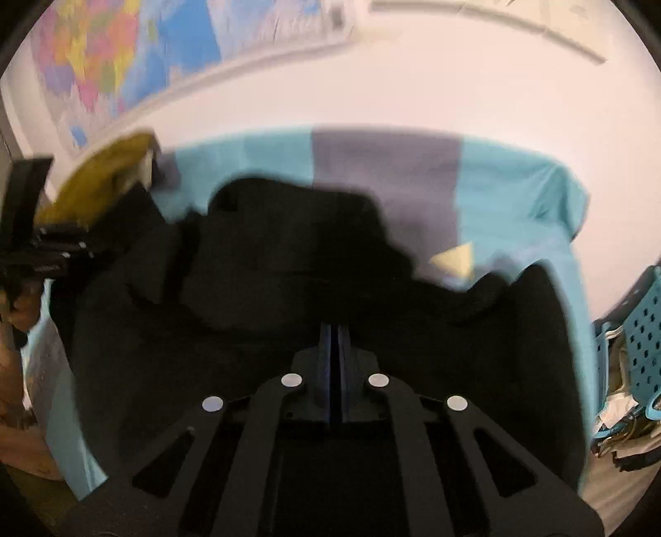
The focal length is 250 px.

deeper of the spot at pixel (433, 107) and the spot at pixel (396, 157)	spot at pixel (396, 157)
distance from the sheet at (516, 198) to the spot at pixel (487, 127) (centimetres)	7.6
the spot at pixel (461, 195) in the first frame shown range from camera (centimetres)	21.8
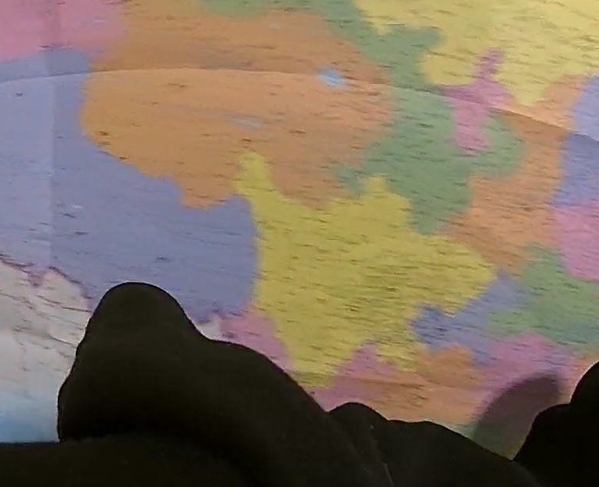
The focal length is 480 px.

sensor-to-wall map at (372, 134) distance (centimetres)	24.9
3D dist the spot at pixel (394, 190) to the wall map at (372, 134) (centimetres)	3.2
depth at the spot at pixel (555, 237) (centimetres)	25.2
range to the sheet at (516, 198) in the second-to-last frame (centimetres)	19.7
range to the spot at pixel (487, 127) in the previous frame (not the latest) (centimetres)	17.3
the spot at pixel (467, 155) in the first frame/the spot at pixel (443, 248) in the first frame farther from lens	spot at pixel (443, 248) in the first frame
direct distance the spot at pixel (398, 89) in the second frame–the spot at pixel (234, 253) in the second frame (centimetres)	12.7
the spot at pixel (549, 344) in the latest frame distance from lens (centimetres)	26.5
